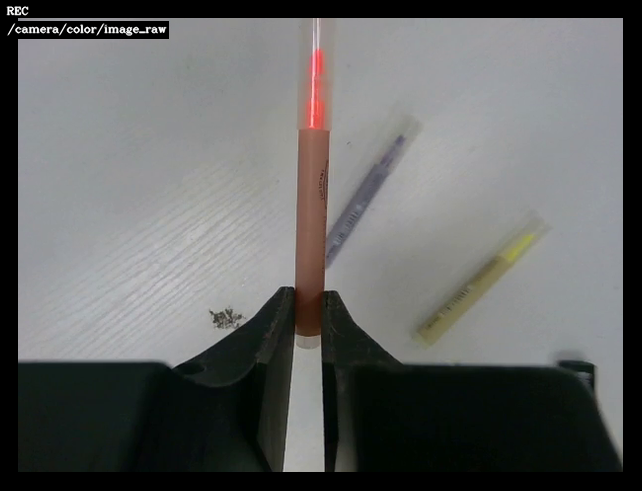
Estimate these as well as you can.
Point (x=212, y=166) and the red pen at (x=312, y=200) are 137 millimetres apart.
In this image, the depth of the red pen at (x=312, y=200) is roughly 135 millimetres.
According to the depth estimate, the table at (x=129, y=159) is 246 millimetres from the camera.
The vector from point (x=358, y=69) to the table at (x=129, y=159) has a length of 160 millimetres.
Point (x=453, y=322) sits 257 millimetres from the camera.
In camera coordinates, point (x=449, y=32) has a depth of 260 millimetres.
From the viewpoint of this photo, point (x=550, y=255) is 263 millimetres away.
